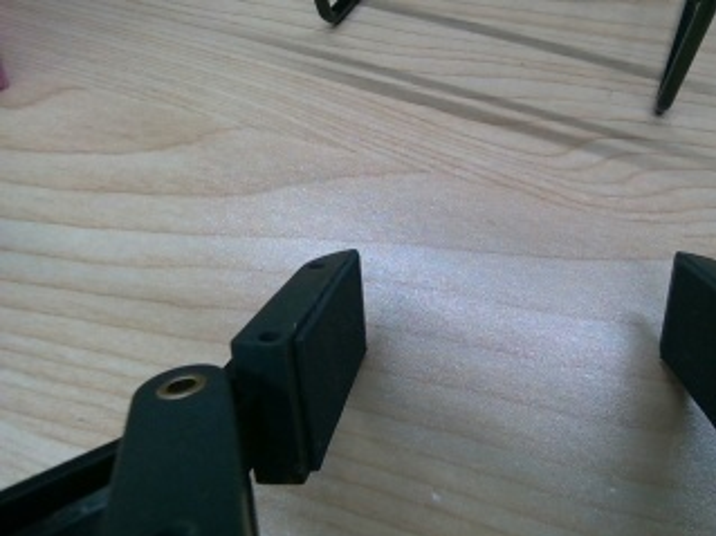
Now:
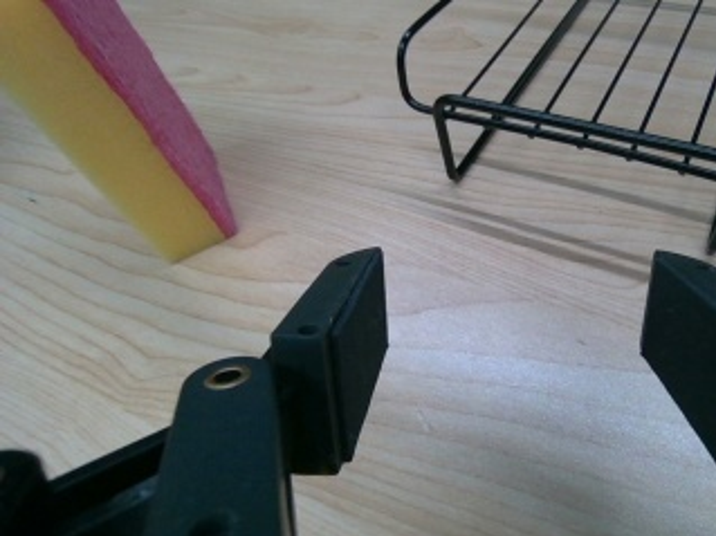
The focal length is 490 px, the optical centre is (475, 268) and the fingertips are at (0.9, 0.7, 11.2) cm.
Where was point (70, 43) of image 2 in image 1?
out of view
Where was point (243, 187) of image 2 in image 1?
[21, 27]
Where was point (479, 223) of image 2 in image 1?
[361, 76]
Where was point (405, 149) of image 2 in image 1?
out of view
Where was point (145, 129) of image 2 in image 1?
out of view
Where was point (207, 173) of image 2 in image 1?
out of view
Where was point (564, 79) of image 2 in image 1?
out of view
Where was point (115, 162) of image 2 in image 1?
out of view
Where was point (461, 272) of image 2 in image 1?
[333, 137]
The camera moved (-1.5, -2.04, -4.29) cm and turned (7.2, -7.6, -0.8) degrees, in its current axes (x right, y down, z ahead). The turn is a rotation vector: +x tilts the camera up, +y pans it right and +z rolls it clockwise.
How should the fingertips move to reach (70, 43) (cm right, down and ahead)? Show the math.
In image 1: out of view, so can't triangulate
Estimated depth ≈ 13.7 cm
Right of the camera = (x − centre x) × depth ÷ focal length = (70 − 475) × 13.7 ÷ 490 = -11.3 cm
Down from the camera = (y − centre y) × depth ÷ focal length = (43 − 268) × 13.7 ÷ 490 = -6.3 cm
From the fingertips = (right, down, depth) − fingertips = (-11.3, -6.3, 13.7) − (0.9, 0.7, 11.2) = (-12.2, -7.0, 2.5) cm
Between the fingers? no
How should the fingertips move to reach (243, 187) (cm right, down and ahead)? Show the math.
In image 1: (21, 27)
Lens distortion: small
With the camera's turn undone = (21, 27) rotated by (-7.2, 7.6, 0.8) degrees = (149, 114)
Disparity in x = 149 − 243 = -94 px
Pixels from centre = 149 − 475 = -326 px
Depth = (focal length × move right − pixels from centre × move ahead) ÷ disparity = (490 × (-1.5) − (-326) × (-4.29)) ÷ (-94) = (-735 − 1398.54) ÷ (-94) = -2133.54 ÷ (-94) = 22.7 cm
Right of the camera = (x − centre x) × depth ÷ focal length = (243 − 475) × 22.7 ÷ 490 = -10.7 cm
Down from the camera = (y − centre y) × depth ÷ focal length = (187 − 268) × 22.7 ÷ 490 = -3.8 cm
From the fingertips = (right, down, depth) − fingertips = (-10.7, -3.8, 22.7) − (0.9, 0.7, 11.2) = (-11.6, -4.5, 11.5) cm
Between the fingers? no
